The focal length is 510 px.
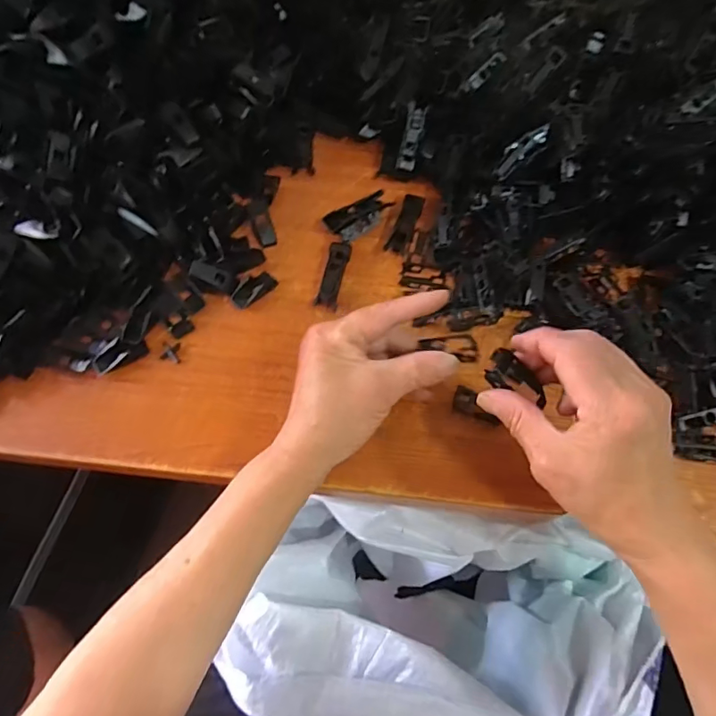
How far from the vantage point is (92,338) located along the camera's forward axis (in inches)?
16.13

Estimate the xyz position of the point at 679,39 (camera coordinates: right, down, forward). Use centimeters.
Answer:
(25.5, -25.3, 40.2)

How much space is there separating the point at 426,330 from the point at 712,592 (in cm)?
24.6

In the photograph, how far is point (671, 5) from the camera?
1.338 ft

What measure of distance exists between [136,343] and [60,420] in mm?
79

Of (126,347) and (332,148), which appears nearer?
(126,347)

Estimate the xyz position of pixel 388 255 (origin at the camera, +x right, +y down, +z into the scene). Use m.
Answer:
(0.027, -0.091, 0.449)

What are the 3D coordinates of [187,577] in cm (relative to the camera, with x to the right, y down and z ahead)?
(-9.9, 12.8, 29.5)

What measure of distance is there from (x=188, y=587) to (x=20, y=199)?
32.9cm

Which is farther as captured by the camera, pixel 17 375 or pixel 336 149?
pixel 336 149

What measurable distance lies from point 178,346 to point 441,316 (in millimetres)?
215

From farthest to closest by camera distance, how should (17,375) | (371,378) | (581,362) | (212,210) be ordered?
1. (212,210)
2. (17,375)
3. (371,378)
4. (581,362)

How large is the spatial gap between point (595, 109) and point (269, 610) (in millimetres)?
469

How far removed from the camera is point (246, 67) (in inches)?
18.73

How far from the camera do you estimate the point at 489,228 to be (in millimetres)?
441

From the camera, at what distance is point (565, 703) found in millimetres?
381

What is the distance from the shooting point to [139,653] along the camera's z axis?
0.281 m

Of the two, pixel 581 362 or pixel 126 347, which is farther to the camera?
pixel 126 347

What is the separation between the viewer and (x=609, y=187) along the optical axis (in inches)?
16.23

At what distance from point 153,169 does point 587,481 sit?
398 mm

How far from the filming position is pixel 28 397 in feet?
1.277

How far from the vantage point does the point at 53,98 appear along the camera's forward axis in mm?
407

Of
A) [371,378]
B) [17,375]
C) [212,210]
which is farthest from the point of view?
[212,210]
